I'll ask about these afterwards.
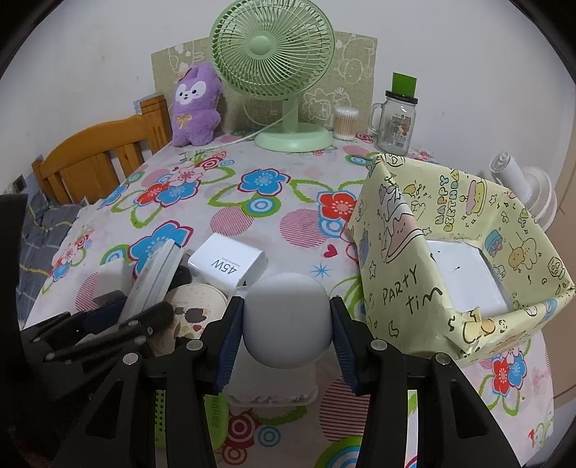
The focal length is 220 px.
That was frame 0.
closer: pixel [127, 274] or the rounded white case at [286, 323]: the rounded white case at [286, 323]
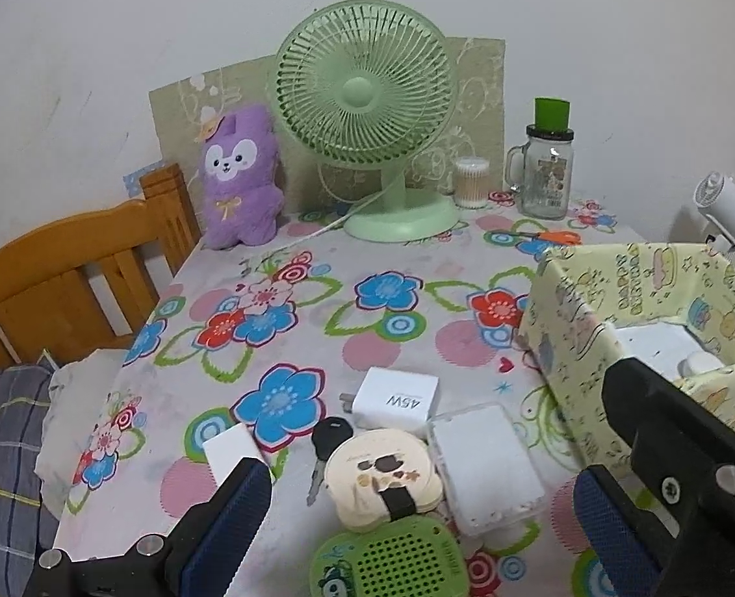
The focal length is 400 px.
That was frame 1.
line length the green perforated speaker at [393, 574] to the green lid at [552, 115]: 56.8 centimeters
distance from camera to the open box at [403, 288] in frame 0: 10.0 centimeters
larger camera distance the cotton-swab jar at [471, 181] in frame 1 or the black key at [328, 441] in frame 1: the cotton-swab jar
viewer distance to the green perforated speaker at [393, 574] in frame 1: 18.6 centimeters
